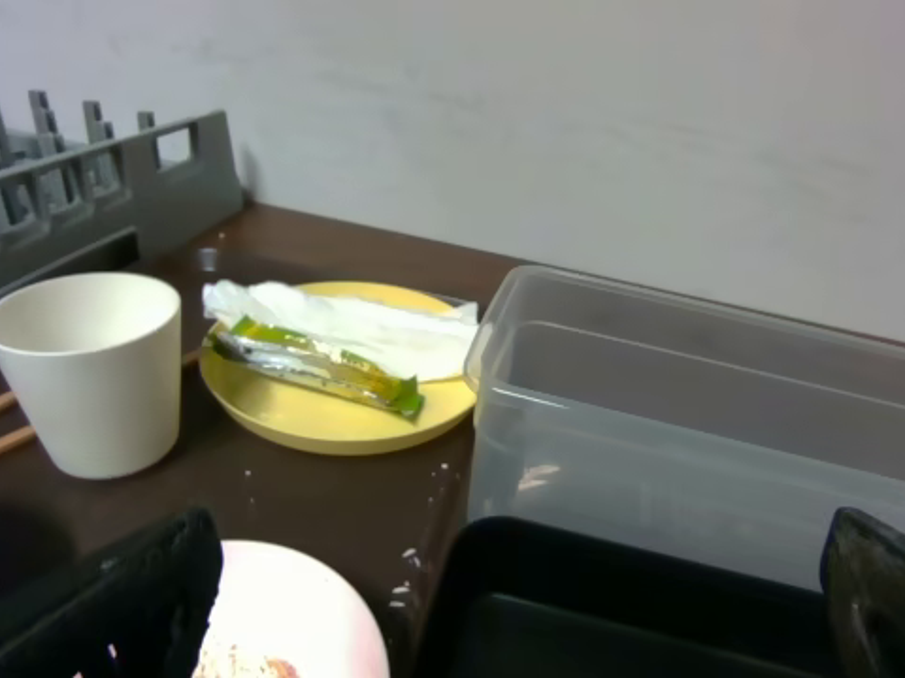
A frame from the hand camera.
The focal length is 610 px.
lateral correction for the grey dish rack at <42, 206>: Left
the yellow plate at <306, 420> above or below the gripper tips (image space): Above
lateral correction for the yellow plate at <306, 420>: Left
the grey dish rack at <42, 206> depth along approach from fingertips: 32 centimetres
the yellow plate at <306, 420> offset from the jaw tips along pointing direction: 23 centimetres
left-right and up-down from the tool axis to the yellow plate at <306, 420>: 12 centimetres to the left, 12 centimetres down
